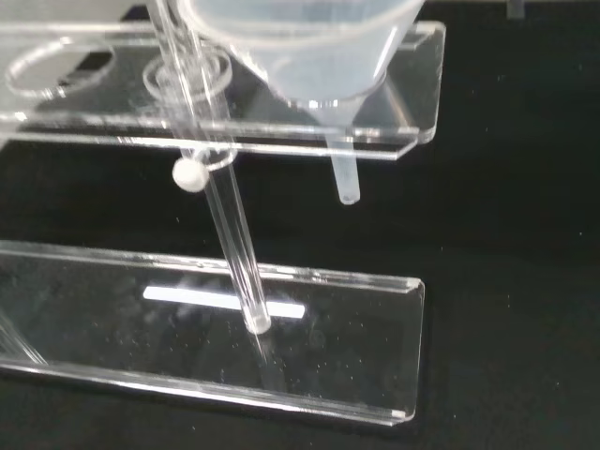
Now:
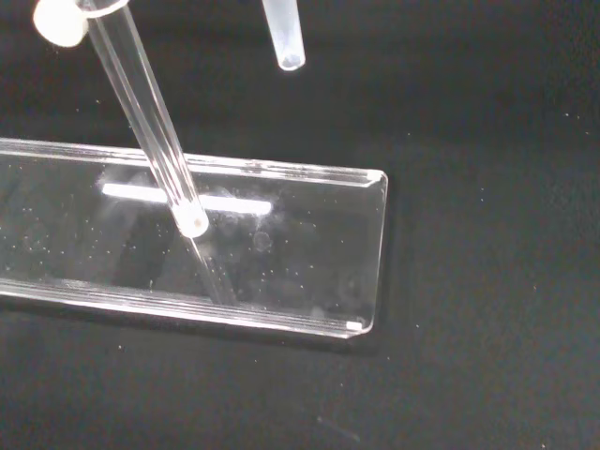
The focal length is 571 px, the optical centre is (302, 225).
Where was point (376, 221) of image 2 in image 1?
[415, 323]
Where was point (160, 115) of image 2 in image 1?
[244, 236]
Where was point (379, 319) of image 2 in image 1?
[420, 408]
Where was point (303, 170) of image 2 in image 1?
[351, 277]
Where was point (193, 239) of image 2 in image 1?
[257, 335]
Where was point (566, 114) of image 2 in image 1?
[579, 233]
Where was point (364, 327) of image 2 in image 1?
[407, 415]
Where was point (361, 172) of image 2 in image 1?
[401, 279]
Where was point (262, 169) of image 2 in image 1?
[316, 276]
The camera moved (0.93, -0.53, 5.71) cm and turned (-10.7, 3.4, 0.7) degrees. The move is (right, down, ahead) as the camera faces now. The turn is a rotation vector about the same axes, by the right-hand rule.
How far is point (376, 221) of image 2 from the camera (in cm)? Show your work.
In image 1: (415, 323)
Lens distortion: small
Corrected for the turn = (415, 323) rotated by (10.7, -3.4, -0.7) degrees = (379, 214)
Parallax in y = 214 − 221 = -7 px, too small to triangulate
Estimated depth ≈ 30.2 cm
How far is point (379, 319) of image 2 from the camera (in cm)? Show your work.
In image 1: (420, 408)
Lens distortion: small
Corrected for the turn = (420, 408) rotated by (10.7, -3.4, -0.7) degrees = (382, 293)
Parallax in y = 293 − 319 = -26 px
Pixels from centre = 293 − 225 = 68 px
Depth = (focal length × move down − pixels from centre × move ahead) / parallax = (571 × (-0.53) − 68 × 5.71) / (-26) = (-302.63 − 388.28) / (-26) = -690.91 / (-26) = 26.6 cm
